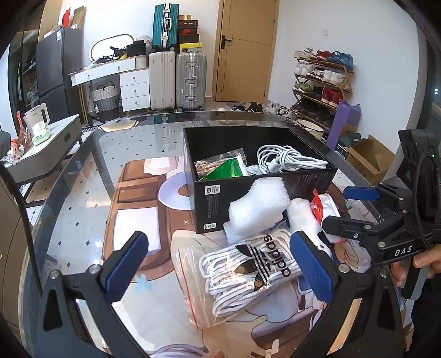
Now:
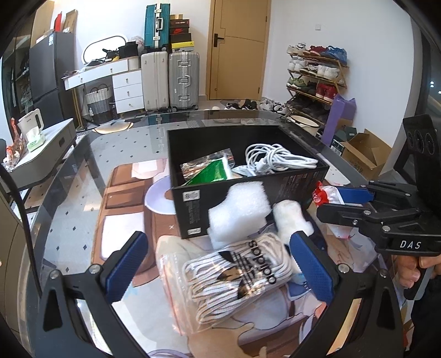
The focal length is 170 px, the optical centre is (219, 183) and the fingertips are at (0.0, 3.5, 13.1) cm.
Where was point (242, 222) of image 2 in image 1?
[263, 215]
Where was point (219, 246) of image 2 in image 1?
[235, 240]
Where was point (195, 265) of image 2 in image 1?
[212, 258]
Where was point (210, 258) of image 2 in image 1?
[226, 252]
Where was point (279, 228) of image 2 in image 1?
[291, 225]
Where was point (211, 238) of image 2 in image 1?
[227, 233]
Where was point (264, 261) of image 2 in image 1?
[278, 255]
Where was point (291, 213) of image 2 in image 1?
[303, 211]
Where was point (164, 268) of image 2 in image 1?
[181, 262]
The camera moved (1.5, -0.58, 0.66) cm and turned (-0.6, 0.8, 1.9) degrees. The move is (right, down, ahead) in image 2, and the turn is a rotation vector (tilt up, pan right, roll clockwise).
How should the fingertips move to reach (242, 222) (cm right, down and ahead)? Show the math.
Match in image 1: (263, 215)
Lens distortion: small
Corrected for the turn = (263, 215) rotated by (0.6, -0.8, -1.9) degrees = (261, 212)
Disparity in x = 261 - 242 = 19 px
Pixels from centre = 261 - 219 = 42 px
Depth = (focal length * move right - pixels from centre * move ahead) / disparity = (170 * 1.5 - 42 * 0.66) / 19 = (255 - 27.72) / 19 = 227.28 / 19 = 12.0 cm
Right of the camera ~ 1.6 cm
Down from the camera ~ 2.9 cm
From the fingertips = (right, down, depth) - fingertips = (1.6, 2.9, 12.0) - (0.0, 3.5, 13.1) = (1.6, -0.6, -1.1) cm
Between the fingers? yes
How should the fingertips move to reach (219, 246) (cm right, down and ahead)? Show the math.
Match in image 1: (235, 240)
Lens distortion: too large to triangulate
Depth ~ 15.0 cm
Right of the camera ~ -0.1 cm
Down from the camera ~ 5.9 cm
From the fingertips = (right, down, depth) - fingertips = (-0.1, 5.9, 15.0) - (0.0, 3.5, 13.1) = (-0.1, 2.4, 1.9) cm
Between the fingers? no
